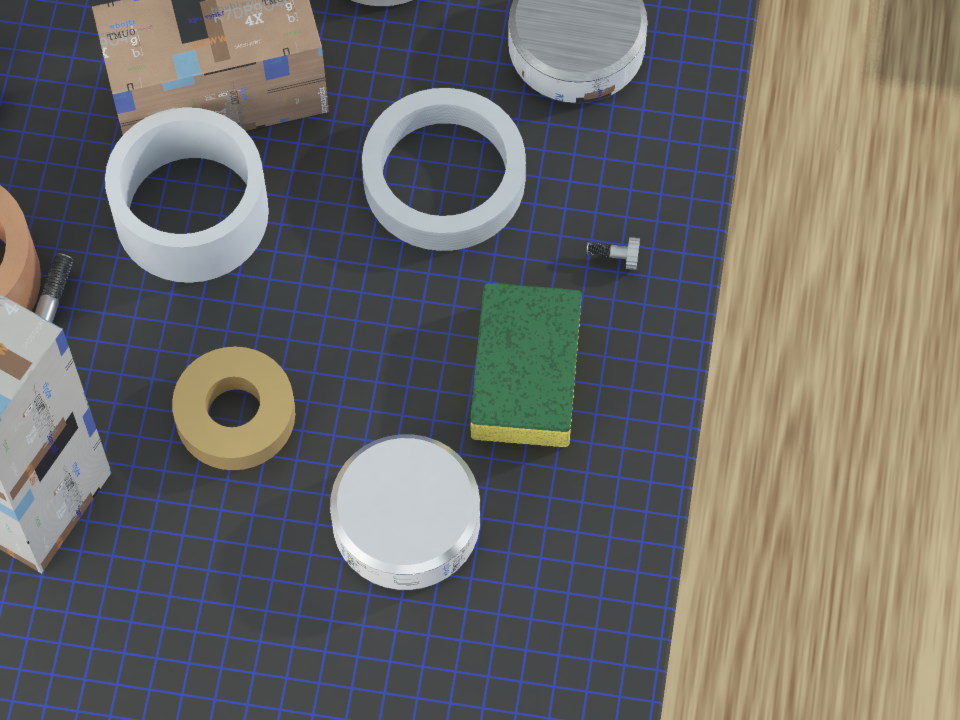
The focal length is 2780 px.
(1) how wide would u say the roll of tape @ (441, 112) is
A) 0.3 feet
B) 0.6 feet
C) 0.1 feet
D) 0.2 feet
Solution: A
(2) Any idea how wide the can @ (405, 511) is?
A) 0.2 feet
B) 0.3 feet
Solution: B
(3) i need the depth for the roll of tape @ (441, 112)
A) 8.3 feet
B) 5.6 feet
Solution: B
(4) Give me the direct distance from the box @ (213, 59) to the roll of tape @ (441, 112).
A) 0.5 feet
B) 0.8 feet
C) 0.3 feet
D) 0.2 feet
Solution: A
